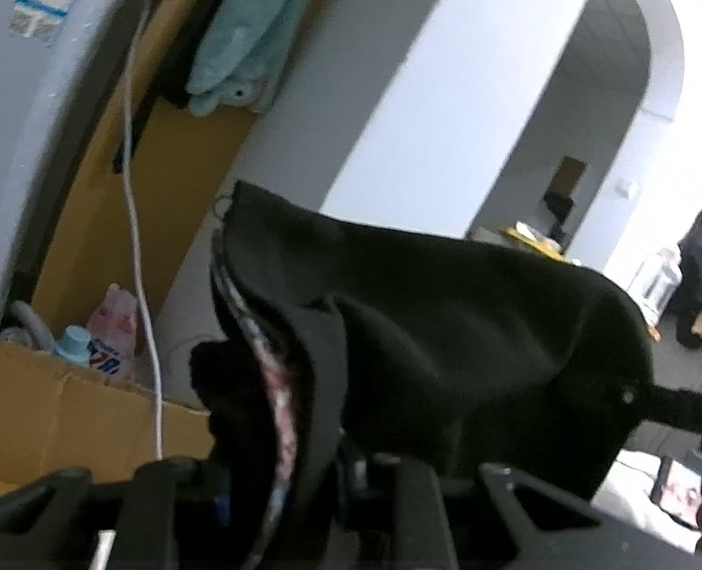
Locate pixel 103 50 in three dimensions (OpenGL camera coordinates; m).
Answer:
(-0.393, 0.400, -0.692)

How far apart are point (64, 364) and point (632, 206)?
7.603 feet

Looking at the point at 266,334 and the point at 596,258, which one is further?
the point at 596,258

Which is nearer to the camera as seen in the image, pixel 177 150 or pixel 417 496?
pixel 417 496

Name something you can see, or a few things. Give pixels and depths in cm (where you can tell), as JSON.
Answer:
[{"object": "teal towel", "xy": [258, 5], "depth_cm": 66.2}, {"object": "black garment", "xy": [420, 329]}]

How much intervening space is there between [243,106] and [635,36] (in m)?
2.880

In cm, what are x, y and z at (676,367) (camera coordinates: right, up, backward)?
(180.4, -40.1, -229.5)

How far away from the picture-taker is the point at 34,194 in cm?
64.0

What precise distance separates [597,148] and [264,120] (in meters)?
3.219

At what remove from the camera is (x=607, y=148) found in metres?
3.182

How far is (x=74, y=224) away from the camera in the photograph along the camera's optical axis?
0.761m

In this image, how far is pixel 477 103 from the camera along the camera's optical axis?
63.1 centimetres

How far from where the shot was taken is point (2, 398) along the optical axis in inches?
19.76

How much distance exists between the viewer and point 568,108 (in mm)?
3472

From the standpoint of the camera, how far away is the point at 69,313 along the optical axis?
0.820 meters

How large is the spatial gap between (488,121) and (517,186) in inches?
128.15

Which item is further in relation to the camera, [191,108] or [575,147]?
[575,147]

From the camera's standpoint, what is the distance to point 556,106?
11.614 feet
